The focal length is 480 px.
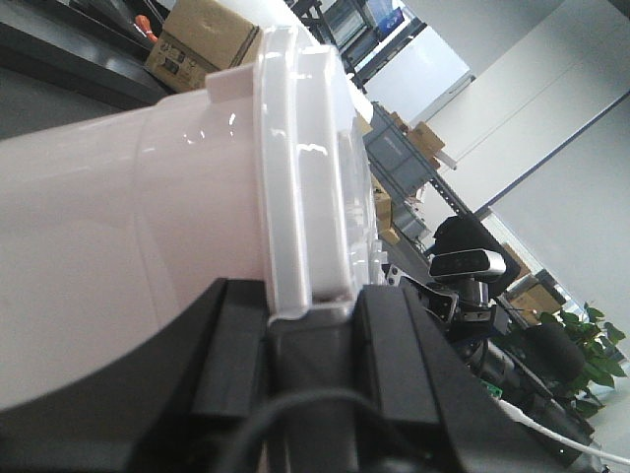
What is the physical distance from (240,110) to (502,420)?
0.09m

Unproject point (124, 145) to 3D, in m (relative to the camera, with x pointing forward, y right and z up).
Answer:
(0.138, -0.050, 0.020)

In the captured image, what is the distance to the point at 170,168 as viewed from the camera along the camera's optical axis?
0.423 ft

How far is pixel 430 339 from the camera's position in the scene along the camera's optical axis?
0.09 meters

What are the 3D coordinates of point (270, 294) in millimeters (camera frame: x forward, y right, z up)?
(99, -6, -16)

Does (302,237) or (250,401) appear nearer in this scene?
(250,401)

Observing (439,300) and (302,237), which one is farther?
(439,300)

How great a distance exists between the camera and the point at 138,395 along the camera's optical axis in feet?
0.22

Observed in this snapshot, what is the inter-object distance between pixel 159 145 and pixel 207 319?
2.38 inches

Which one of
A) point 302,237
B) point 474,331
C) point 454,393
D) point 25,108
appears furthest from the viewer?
point 25,108

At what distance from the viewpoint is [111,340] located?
0.447 feet

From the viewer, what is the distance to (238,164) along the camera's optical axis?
124 mm

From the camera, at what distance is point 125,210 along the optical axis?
0.13 metres

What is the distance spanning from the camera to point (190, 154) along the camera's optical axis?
0.13 metres

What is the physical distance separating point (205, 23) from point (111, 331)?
116.3 centimetres

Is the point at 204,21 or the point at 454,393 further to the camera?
the point at 204,21

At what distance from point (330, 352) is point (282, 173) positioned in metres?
0.04

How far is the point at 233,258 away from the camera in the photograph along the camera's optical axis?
0.12m

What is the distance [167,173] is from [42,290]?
5.0 centimetres

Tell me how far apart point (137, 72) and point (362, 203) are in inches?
47.54

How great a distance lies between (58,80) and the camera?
98.8 centimetres

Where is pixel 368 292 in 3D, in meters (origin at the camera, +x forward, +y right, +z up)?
(0.103, 0.014, -0.016)

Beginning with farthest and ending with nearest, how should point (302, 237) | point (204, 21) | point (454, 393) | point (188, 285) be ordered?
point (204, 21), point (188, 285), point (302, 237), point (454, 393)
